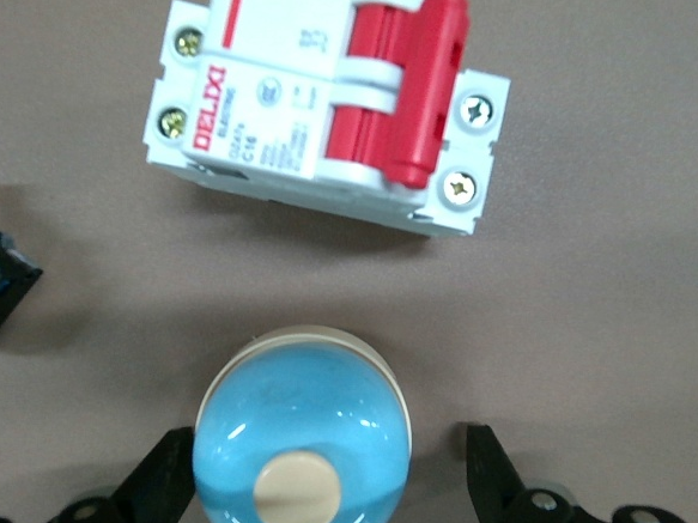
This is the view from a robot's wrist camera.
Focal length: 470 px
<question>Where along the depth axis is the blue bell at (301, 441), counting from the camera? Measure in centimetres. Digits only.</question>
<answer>10.8</answer>
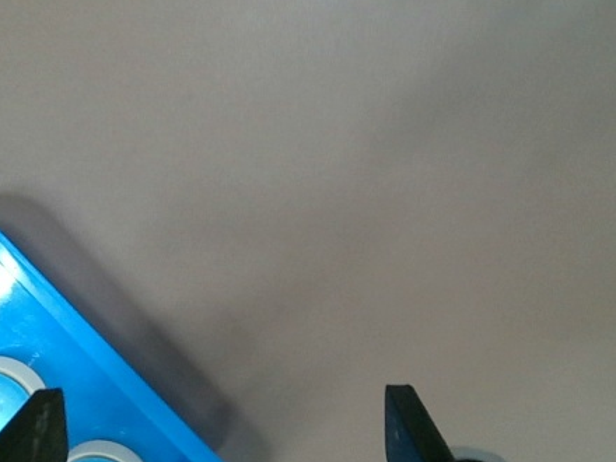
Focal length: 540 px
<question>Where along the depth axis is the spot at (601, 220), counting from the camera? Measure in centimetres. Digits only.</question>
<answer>34.0</answer>
